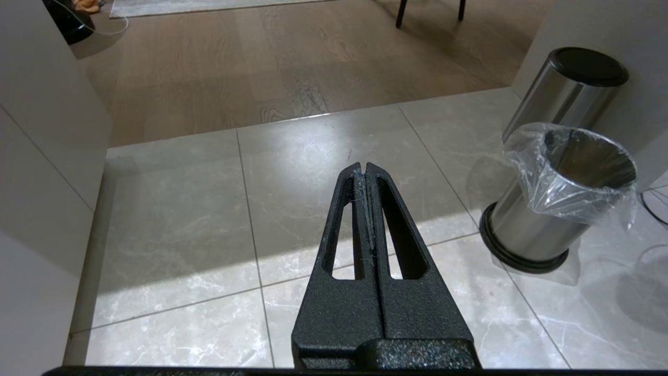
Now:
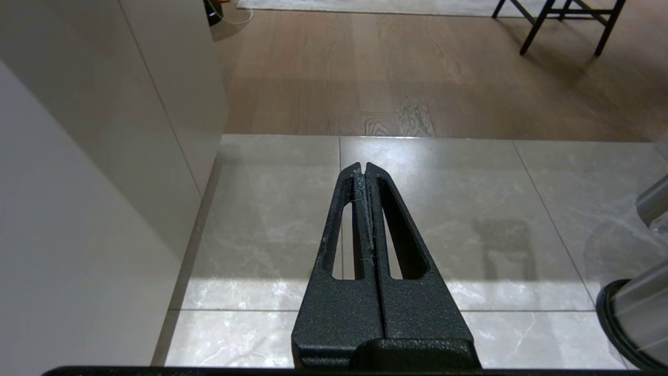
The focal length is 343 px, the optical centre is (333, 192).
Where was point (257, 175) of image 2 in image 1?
[155, 181]
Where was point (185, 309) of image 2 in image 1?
[96, 327]
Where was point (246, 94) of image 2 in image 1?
[132, 104]
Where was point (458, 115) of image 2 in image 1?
[348, 89]
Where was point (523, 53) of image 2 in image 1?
[398, 26]
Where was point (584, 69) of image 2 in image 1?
[452, 33]
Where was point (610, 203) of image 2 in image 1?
[482, 142]
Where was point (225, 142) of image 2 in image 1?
[116, 155]
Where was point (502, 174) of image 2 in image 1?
[392, 135]
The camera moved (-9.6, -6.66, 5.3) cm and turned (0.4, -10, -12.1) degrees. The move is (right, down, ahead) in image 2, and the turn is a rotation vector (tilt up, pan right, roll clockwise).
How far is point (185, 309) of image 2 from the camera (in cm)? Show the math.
Match in image 1: (96, 327)
Lens distortion: small
Without the rotation = (96, 327) rotated by (-0.4, 10, 12.1) degrees = (155, 274)
Parallax in y = 274 - 309 = -35 px
Pixels from centre = 274 - 192 = 82 px
Depth = (focal length × move down - pixels from centre × move ahead) / parallax = (343 × (-6.66) - 82 × 5.3) / (-35) = (-2284.38 - 434.6) / (-35) = -2718.98 / (-35) = 77.7 cm
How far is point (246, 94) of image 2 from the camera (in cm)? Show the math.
Match in image 1: (132, 104)
Lens distortion: small
Without the rotation = (132, 104) rotated by (-0.4, 10, 12.1) degrees = (226, 82)
Parallax in x = 226 - 246 = -20 px
Pixels from centre = 226 - 333 = -107 px
Depth = (focal length × move right - pixels from centre × move ahead) / parallax = (343 × (-9.6) - (-107) × 5.3) / (-20) = (-3292.8 - (-567.1)) / (-20) = -2725.7 / (-20) = 136.3 cm
